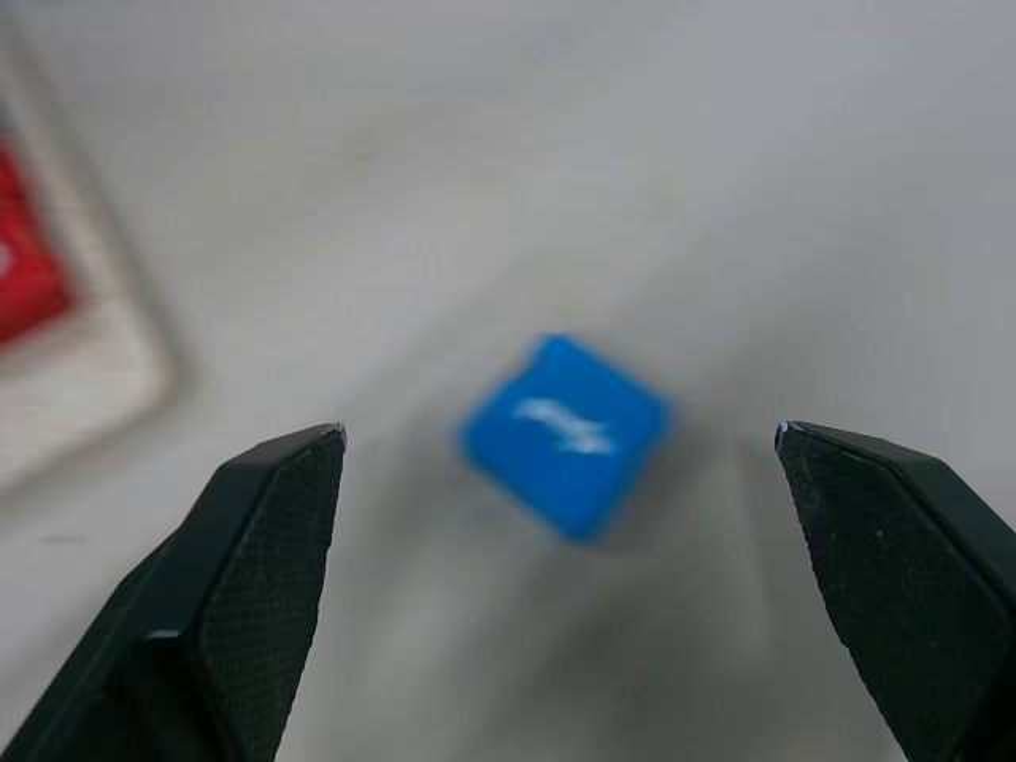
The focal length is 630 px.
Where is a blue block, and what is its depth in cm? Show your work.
Position in the image: (565, 434)
Edge pixels: (517, 496), (618, 369)
Size in the image = √((618 − 517)² + (496 − 369)²) = 162 px
True size ≈ 3.2 cm
Depth = focal length × true size / size in the image = 630 × 3.2 / 162 = 12.4 cm
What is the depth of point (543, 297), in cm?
14.9
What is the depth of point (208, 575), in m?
0.060
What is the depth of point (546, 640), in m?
0.114
